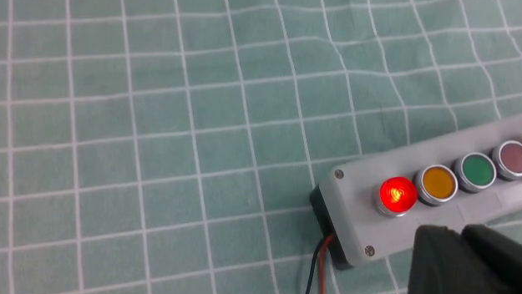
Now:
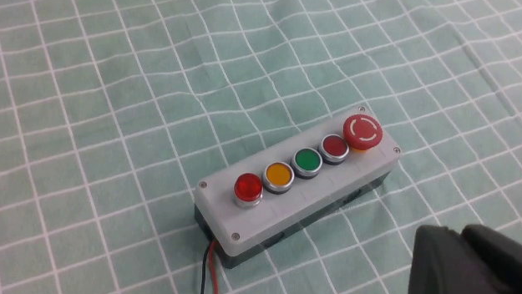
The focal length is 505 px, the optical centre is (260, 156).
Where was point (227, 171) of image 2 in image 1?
[370, 162]
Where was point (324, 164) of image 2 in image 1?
[497, 180]
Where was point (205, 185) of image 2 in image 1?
[341, 174]
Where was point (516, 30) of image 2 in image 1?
out of view
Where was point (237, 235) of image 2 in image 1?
[372, 250]
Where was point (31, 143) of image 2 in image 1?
[137, 66]
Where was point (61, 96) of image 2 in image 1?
[179, 15]
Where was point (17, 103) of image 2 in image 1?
[127, 13]
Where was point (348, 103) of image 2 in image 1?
[520, 91]
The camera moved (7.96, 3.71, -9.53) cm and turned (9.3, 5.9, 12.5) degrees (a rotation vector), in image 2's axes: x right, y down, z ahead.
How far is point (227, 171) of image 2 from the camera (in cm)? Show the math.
Match in image 1: (370, 162)
Lens distortion: small
With the camera's turn undone = (370, 162) rotated by (-9.3, -5.9, -12.5) degrees = (325, 225)
Shift in x = 325 − 227 = 98 px
Pixels from centre = 325 − 260 = 65 px
Depth = (focal length × move right − pixels from centre × move ahead) / shift = (505 × 7.96 − 65 × (-9.53)) / 98 = (4019.8 − (-619.45)) / 98 = 4639.25 / 98 = 47.3 cm
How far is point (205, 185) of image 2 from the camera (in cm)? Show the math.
Match in image 1: (341, 174)
Lens distortion: small
With the camera's turn undone = (341, 174) rotated by (-9.3, -5.9, -12.5) degrees = (300, 243)
Shift in x = 300 − 205 = 95 px
Pixels from centre = 300 − 260 = 40 px
Depth = (focal length × move right − pixels from centre × move ahead) / shift = (505 × 7.96 − 40 × (-9.53)) / 95 = (4019.8 − (-381.2)) / 95 = 4401 / 95 = 46.3 cm
